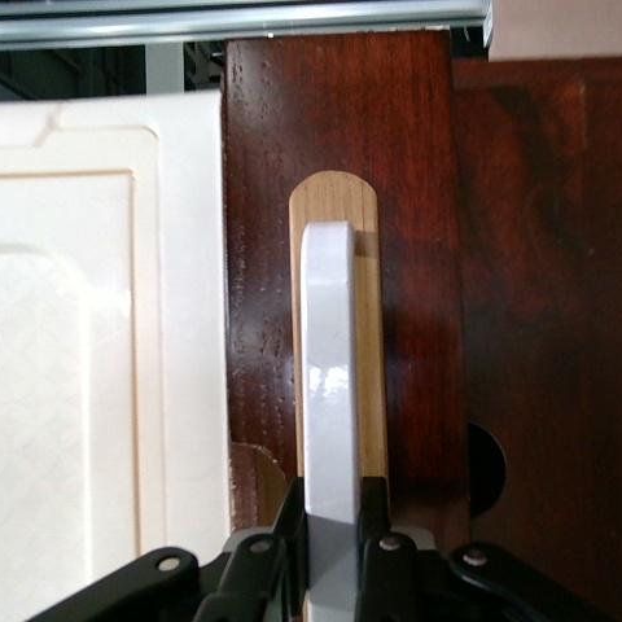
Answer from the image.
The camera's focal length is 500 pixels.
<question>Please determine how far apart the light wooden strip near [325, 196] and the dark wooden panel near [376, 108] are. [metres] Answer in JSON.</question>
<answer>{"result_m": 0.035}</answer>
